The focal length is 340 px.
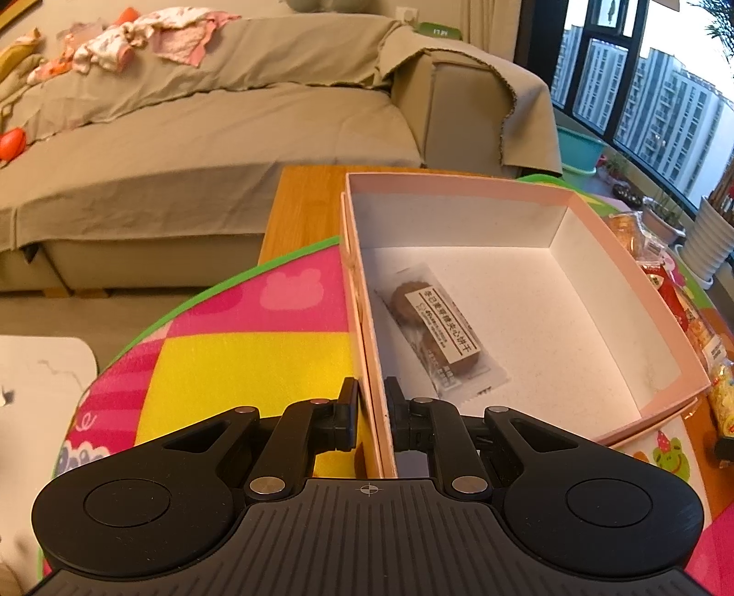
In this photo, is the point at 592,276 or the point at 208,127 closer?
the point at 592,276

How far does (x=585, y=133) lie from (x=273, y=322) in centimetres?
322.0

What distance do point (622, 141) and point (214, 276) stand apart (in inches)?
123.96

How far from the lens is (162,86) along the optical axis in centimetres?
91.3

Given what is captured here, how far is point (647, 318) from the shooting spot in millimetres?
176

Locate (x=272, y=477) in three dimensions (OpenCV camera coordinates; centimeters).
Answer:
(-1.9, 3.5, 6.1)

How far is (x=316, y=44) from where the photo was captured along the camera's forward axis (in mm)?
916

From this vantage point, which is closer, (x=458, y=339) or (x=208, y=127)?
(x=458, y=339)

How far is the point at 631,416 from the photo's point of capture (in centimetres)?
17.5

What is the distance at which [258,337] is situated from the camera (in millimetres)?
213

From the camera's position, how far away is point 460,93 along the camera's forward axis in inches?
21.61

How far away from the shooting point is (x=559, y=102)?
9.166 feet

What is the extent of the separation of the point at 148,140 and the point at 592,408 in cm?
96.8

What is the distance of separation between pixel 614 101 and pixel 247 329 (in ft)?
11.03

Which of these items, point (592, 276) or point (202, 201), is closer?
point (592, 276)

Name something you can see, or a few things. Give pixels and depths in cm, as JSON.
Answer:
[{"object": "covered sofa", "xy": [229, 115], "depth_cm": 73.8}, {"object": "pink open box", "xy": [458, 192], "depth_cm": 23.6}]

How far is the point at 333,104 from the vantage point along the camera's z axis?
31.57 inches

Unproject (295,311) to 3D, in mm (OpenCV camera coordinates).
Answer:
(-49, 5, 230)
